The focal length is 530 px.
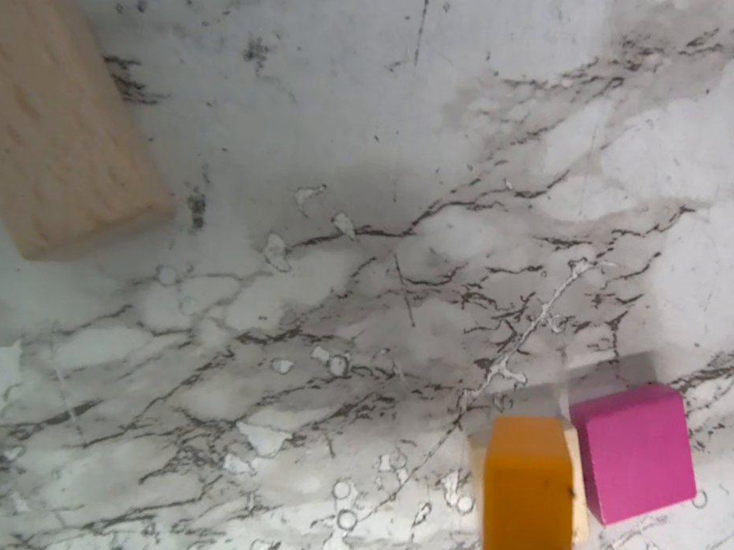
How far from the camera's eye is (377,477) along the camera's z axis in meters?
0.152

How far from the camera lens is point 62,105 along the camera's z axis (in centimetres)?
14.4

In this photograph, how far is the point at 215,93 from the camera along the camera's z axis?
0.156m

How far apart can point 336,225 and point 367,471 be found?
0.064 m

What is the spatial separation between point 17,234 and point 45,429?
0.153 ft

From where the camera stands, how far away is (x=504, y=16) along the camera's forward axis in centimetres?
15.0

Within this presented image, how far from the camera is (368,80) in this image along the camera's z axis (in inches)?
6.00

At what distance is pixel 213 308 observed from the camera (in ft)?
0.509

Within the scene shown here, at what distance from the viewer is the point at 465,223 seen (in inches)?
5.91

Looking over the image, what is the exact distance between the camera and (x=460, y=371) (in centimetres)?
15.0

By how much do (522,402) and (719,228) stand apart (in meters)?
0.080

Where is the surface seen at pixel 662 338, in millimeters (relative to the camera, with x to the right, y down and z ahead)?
(89, 18, 145)

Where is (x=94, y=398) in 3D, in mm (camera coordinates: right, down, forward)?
(-65, 30, 157)

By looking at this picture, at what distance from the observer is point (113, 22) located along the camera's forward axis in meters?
0.158

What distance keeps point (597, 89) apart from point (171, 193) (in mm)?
119

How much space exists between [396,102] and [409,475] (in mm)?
98

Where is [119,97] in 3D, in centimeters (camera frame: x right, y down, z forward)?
(-5.6, -4.0, 15.2)
